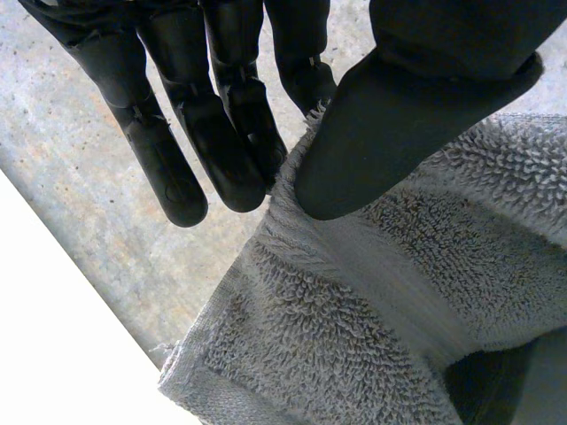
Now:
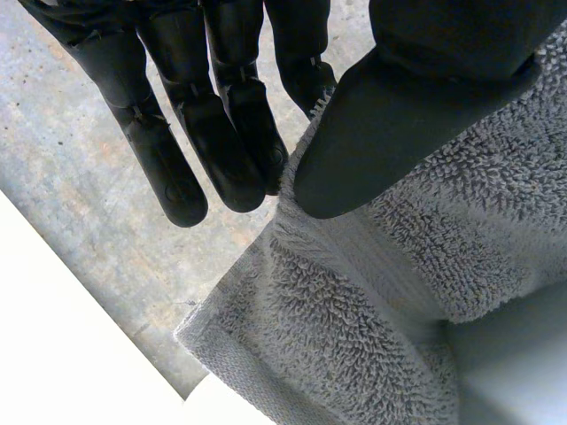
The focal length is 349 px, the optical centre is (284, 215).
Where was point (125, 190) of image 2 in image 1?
[167, 243]
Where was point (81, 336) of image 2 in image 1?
[127, 382]
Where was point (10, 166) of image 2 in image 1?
[68, 222]
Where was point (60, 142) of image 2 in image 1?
[112, 201]
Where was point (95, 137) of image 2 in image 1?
[142, 195]
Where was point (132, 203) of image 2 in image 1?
[174, 255]
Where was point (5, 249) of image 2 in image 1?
[62, 298]
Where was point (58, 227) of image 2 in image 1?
[107, 278]
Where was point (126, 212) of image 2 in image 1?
[168, 264]
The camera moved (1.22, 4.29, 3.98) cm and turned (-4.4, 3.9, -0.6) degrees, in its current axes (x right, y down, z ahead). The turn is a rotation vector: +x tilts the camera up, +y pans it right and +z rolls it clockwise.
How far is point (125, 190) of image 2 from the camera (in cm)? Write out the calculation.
In image 1: (167, 243)
Lens distortion: small
With the camera's turn undone = (167, 243) rotated by (4.4, -3.9, 0.6) degrees = (140, 215)
Disparity in y = 215 - 190 = 25 px
Pixels from centre = 215 - 215 = 0 px
Depth = (focal length · move down - pixels from centre · move ahead) / disparity = (349 · 4.29 - 0 · 3.98) / 25 = (1497.21 - 0) / 25 = 1497.21 / 25 = 59.9 cm
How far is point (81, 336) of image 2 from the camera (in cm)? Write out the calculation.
In image 1: (127, 382)
Lens distortion: small
With the camera's turn undone = (127, 382) rotated by (4.4, -3.9, 0.6) degrees = (102, 353)
Disparity in x = 102 - 81 = 21 px
Pixels from centre = 102 - 284 = -182 px
Depth = (focal length · move right - pixels from centre · move ahead) / disparity = (349 · 1.22 - (-182) · 3.98) / 21 = (425.78 - (-724.36)) / 21 = 1150.14 / 21 = 54.8 cm
